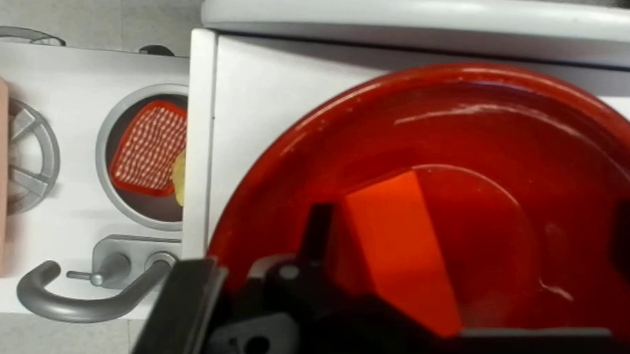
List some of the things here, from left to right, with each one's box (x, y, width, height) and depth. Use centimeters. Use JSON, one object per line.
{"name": "red mesh sponge", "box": [109, 101, 78, 95], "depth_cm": 56.5}
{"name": "yellow object", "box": [172, 149, 13, 57], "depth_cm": 57.9}
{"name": "orange block", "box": [341, 171, 121, 166], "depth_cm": 18.5}

